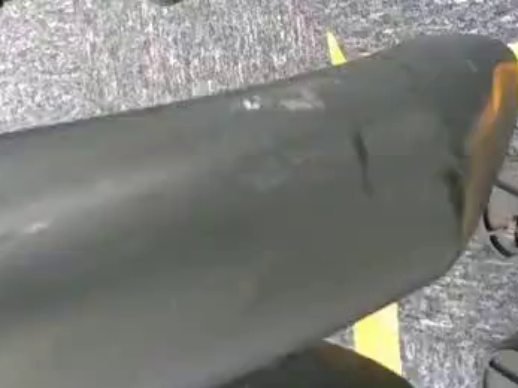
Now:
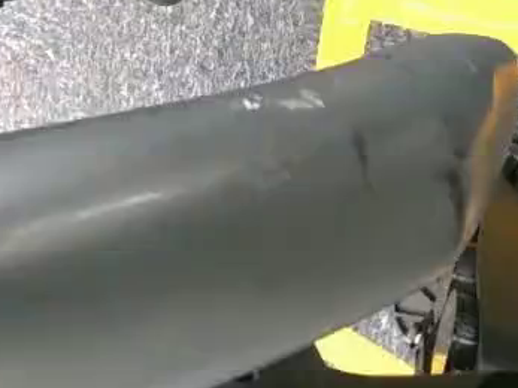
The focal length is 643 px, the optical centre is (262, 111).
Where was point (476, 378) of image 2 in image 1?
out of view
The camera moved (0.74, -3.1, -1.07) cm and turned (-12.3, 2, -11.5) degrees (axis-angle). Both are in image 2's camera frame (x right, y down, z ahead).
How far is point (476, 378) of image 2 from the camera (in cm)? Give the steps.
In image 1: out of view, so can't triangulate
Depth by eye ≈ 28.0 cm
